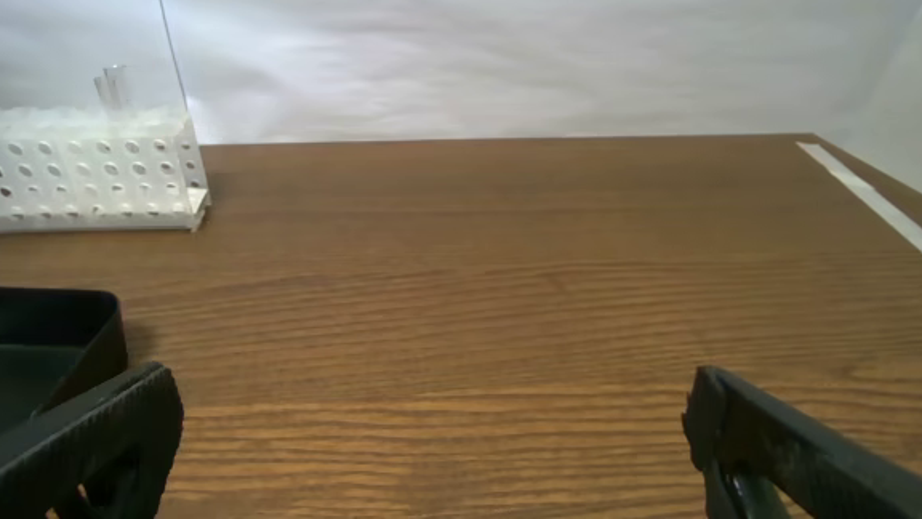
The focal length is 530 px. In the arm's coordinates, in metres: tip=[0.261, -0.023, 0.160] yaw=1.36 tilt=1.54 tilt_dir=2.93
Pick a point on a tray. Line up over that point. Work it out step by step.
Tray: at (18, 327)
Spot straight below the gripper: below the picture
Error right in the picture ~ -0.265 m
Error up in the picture ~ 0.179 m
Picture right, in the arm's axes = (cos(yaw), sin(yaw)) = (cos(1.36), sin(1.36)) = (0.209, 0.978)
Picture up, in the arm's axes = (-sin(yaw), cos(yaw)) = (-0.978, 0.209)
Move = error right * picture right + error up * picture up = -0.265 * (0.209, 0.978) + 0.179 * (-0.978, 0.209) = (-0.230, -0.222) m
Target = tip + move = (0.261, -0.023) + (-0.230, -0.222) = (0.031, -0.245) m
Distance to move = sqrt((-0.230)**2 + (-0.222)**2) = 0.320 m
Lined up already (within 0.02 m)? 0.320 >= 0.02, so no
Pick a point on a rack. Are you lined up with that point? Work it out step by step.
Rack: at (84, 175)
Spot straight below the gripper: below the picture
Error right in the picture ~ -0.293 m
Error up in the picture ~ 0.320 m
Picture right, in the arm's axes = (cos(yaw), sin(yaw)) = (cos(1.36), sin(1.36)) = (0.209, 0.978)
Picture up, in the arm's axes = (-sin(yaw), cos(yaw)) = (-0.978, 0.209)
Move = error right * picture right + error up * picture up = -0.293 * (0.209, 0.978) + 0.320 * (-0.978, 0.209) = (-0.374, -0.220) m
Target = tip + move = (0.261, -0.023) + (-0.374, -0.220) = (-0.113, -0.243) m
Distance to move = sqrt((-0.374)**2 + (-0.220)**2) = 0.434 m
Lined up (within 0.02 m)? 0.434 >= 0.02, so no
